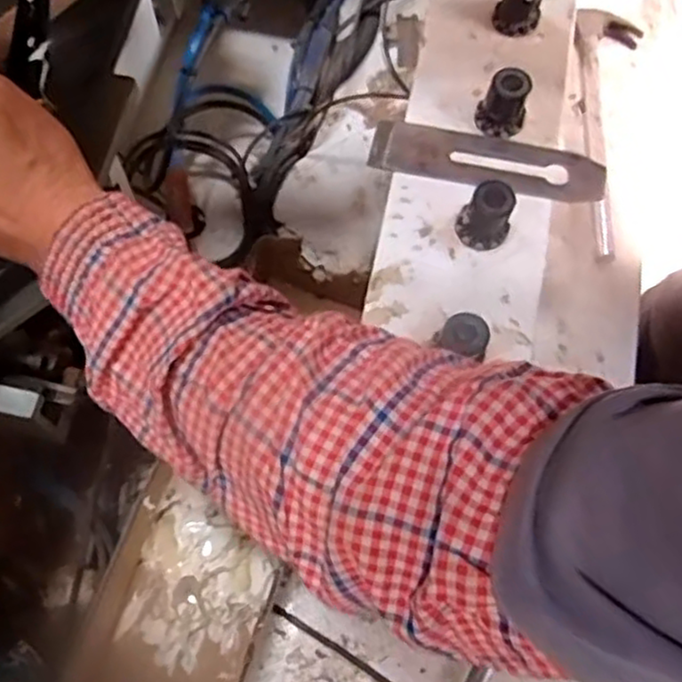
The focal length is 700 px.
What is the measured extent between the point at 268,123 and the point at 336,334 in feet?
1.67

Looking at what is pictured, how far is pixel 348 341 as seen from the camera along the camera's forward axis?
0.30 m

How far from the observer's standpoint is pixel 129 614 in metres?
0.56

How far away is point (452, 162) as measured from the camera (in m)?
0.54

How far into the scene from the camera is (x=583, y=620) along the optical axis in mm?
205

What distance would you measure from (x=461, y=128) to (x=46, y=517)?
0.48m

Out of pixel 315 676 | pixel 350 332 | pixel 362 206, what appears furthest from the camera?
pixel 362 206

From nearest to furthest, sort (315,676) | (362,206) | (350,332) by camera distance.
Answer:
(350,332)
(315,676)
(362,206)

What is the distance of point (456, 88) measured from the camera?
57.0cm

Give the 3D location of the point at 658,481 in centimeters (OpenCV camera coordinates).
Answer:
(8.6, 3.9, 19.8)

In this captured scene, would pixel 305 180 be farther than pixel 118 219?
Yes

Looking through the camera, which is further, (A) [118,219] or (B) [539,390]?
(A) [118,219]

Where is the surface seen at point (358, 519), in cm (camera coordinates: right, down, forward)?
(0.6, 6.4, 24.8)

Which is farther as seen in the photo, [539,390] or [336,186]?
[336,186]

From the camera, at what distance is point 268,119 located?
752 mm

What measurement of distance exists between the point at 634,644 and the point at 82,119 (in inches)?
15.58

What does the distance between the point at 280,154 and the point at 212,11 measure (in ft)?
0.52

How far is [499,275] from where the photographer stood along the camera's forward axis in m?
0.51

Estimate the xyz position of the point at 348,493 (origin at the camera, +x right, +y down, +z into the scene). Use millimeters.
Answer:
(2, 55, 250)

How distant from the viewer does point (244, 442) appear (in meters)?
0.28

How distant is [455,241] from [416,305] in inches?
2.33

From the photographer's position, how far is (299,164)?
76.1cm

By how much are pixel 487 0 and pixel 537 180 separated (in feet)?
0.56
